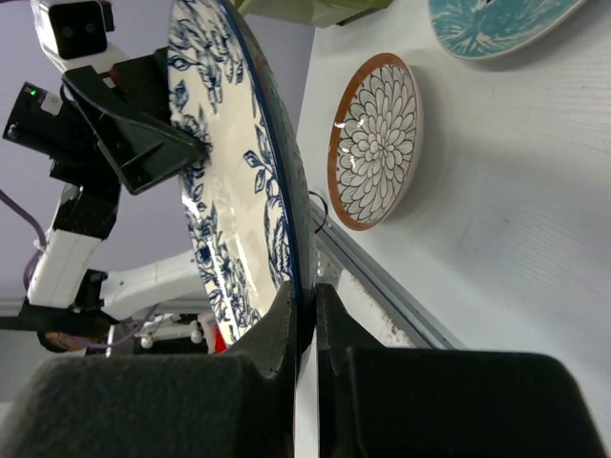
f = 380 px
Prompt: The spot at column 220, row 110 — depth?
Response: Approximately 8.4 inches.

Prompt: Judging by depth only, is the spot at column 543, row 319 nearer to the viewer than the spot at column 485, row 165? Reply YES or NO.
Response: YES.

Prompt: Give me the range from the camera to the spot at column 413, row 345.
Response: Approximately 15.1 inches.

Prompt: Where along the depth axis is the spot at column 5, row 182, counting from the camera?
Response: Approximately 26.8 inches.

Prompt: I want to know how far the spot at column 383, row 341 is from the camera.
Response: Approximately 16.9 inches.

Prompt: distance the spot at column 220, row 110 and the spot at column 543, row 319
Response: Approximately 10.0 inches.

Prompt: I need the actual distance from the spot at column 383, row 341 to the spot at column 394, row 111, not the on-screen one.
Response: Approximately 10.4 inches.

